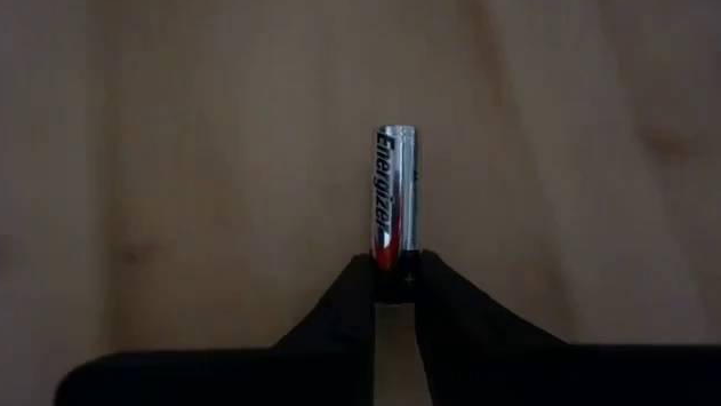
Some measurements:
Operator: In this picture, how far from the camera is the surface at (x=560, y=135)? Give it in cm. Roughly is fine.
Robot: 13
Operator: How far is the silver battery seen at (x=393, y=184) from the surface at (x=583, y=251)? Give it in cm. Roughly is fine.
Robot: 7
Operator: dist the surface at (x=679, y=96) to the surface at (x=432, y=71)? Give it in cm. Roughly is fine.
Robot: 10
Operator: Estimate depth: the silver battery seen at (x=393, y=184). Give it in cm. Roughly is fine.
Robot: 10
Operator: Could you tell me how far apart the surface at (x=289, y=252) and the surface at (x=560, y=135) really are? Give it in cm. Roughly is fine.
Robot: 10
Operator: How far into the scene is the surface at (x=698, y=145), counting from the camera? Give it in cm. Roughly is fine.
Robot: 13
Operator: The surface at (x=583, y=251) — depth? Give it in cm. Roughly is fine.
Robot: 12
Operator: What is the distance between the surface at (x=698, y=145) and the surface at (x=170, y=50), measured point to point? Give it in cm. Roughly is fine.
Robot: 19
